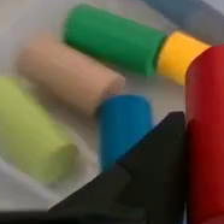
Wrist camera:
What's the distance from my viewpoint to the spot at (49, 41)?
0.247 meters
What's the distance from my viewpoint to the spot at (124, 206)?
0.063 meters
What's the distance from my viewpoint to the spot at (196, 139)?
0.094 meters
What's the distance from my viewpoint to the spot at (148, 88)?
0.259 meters
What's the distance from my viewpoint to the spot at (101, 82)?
0.226 meters
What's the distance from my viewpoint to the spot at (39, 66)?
0.240 meters
